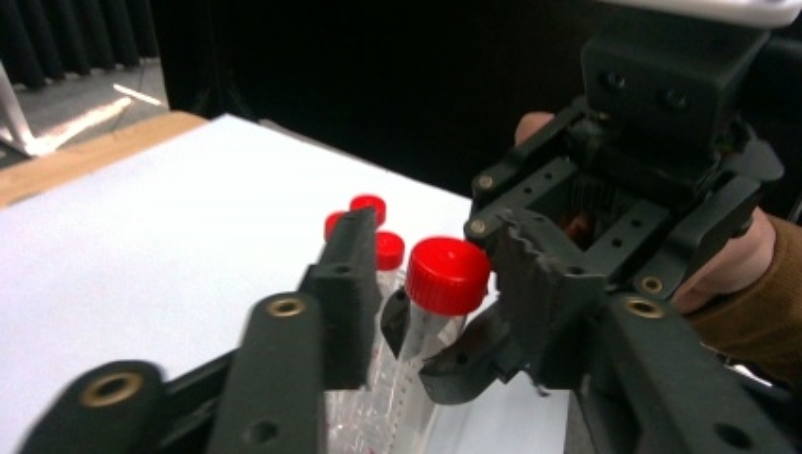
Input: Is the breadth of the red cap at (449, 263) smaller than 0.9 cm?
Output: No
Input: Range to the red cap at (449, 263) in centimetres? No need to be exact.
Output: ~10 cm
